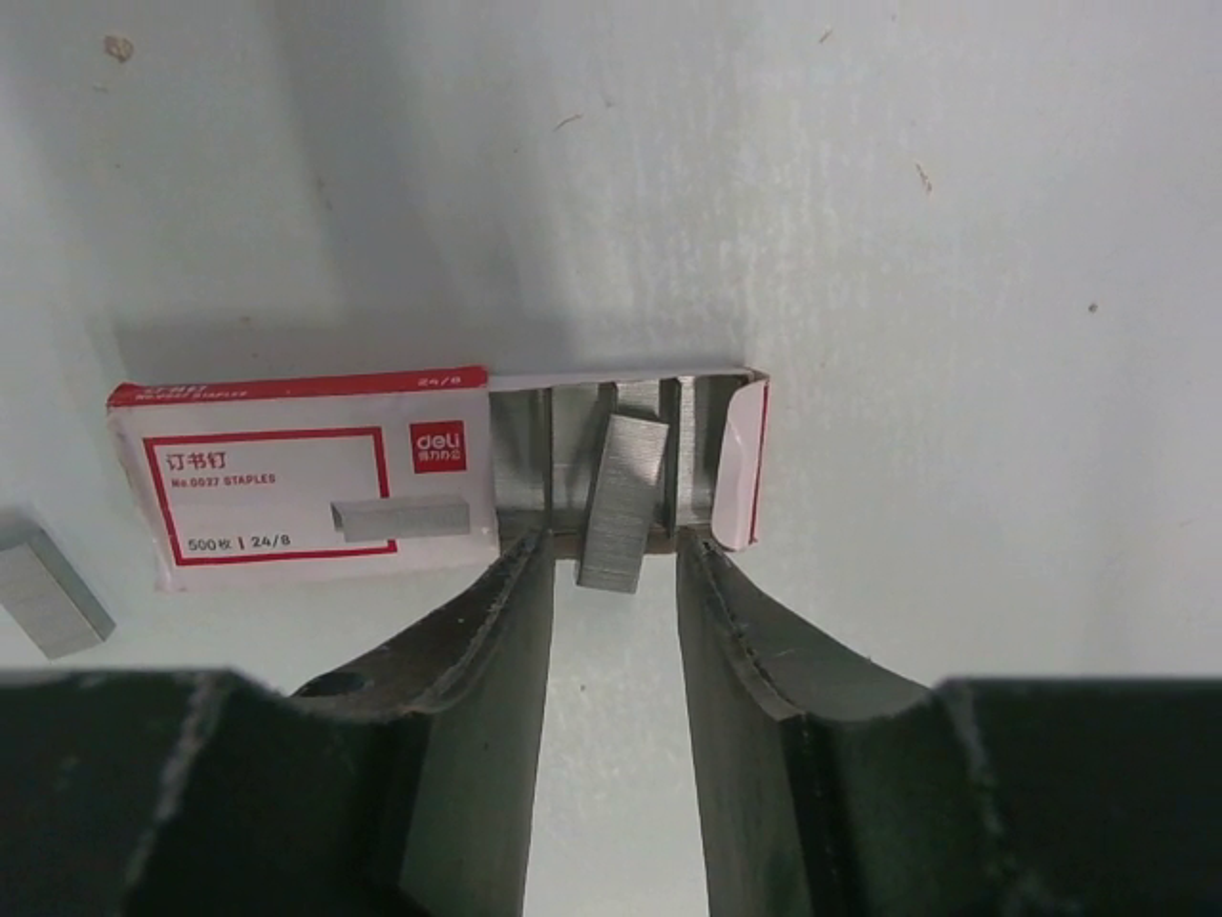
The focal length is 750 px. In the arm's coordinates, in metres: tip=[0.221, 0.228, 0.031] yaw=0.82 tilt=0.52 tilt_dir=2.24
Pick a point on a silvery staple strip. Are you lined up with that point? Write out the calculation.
Silvery staple strip: pixel (623, 499)
Where the gripper would land: (611, 537)
Gap right in the picture: about 0.002 m
Gap up in the picture: about 0.008 m
Picture right, in the arm's axes = (cos(yaw), sin(yaw)) = (cos(0.82), sin(0.82)) = (0.682, 0.731)
Picture up, in the arm's axes = (-sin(yaw), cos(yaw)) = (-0.731, 0.682)
Move = gap right * picture right + gap up * picture up = 0.002 * (0.682, 0.731) + 0.008 * (-0.731, 0.682) = (-0.004, 0.007) m
New position = tip + move = (0.221, 0.228) + (-0.004, 0.007) = (0.217, 0.235) m
Distance to move = sqrt((-0.004)^2 + 0.007^2) = 0.008 m
Lined up (within 0.02 m)? 0.008 < 0.02, so yes
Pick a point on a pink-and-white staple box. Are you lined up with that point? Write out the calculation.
Pink-and-white staple box: pixel (306, 490)
Where the gripper would land: (611, 537)
Gap right in the picture: about -0.058 m
Gap up in the picture: about 0.015 m
Picture right, in the arm's axes = (cos(yaw), sin(yaw)) = (cos(0.82), sin(0.82)) = (0.682, 0.731)
Picture up, in the arm's axes = (-sin(yaw), cos(yaw)) = (-0.731, 0.682)
Move = gap right * picture right + gap up * picture up = -0.058 * (0.682, 0.731) + 0.015 * (-0.731, 0.682) = (-0.051, -0.032) m
New position = tip + move = (0.221, 0.228) + (-0.051, -0.032) = (0.170, 0.196) m
Distance to move = sqrt((-0.051)^2 + (-0.032)^2) = 0.060 m
Lined up (within 0.02 m)? 0.060 >= 0.02, so no
